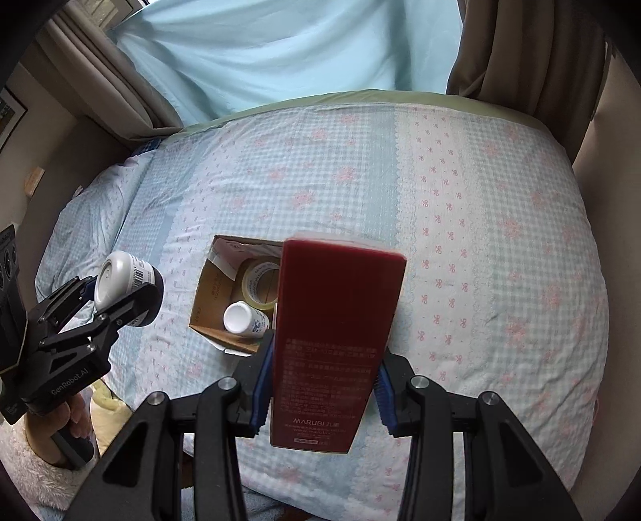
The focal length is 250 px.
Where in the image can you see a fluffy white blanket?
[24, 477]

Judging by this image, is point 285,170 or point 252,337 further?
point 285,170

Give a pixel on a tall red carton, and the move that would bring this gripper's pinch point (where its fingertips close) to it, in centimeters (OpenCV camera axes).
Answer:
(337, 333), offset (0.4, -1.7, -4.9)

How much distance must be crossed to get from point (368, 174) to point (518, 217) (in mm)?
331

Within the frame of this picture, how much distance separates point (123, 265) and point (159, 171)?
87.5 centimetres

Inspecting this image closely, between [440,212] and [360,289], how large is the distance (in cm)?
41.7

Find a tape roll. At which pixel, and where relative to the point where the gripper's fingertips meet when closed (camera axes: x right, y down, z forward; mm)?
(263, 281), offset (-114, -24, 343)

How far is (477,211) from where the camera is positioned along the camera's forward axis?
39.4 centimetres

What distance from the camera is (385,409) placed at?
73 millimetres

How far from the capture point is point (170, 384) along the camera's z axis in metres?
0.457

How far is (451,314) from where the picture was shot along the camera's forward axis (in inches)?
14.30

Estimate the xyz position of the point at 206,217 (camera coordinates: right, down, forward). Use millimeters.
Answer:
(-294, -146, 575)

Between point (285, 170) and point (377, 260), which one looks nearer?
point (377, 260)

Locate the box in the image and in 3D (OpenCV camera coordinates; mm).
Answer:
[208,297], at (-205, 41, 416)

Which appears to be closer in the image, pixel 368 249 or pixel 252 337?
pixel 368 249

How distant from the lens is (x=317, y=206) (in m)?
0.489

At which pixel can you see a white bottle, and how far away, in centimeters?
[244,319], 34.4 centimeters

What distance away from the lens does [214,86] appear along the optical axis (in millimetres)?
783

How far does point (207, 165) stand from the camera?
650mm

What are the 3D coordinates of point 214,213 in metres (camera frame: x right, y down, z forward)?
(-0.269, -0.154, 0.570)

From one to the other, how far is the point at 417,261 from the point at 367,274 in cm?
36.4

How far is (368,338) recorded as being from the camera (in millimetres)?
81
